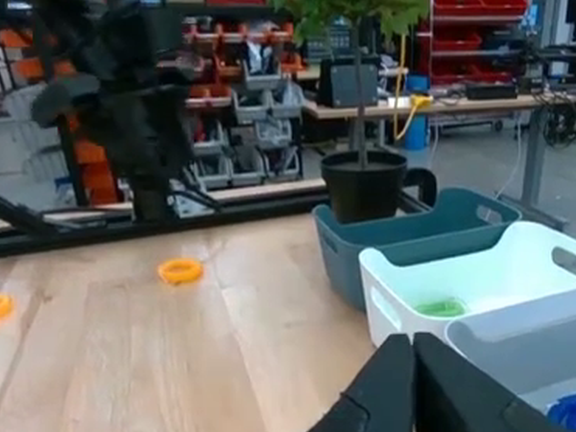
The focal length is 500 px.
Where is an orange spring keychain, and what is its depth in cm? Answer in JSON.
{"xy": [182, 271], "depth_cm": 59.5}
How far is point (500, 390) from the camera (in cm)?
7.6
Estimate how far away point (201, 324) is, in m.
0.492
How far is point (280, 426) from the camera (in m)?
0.359
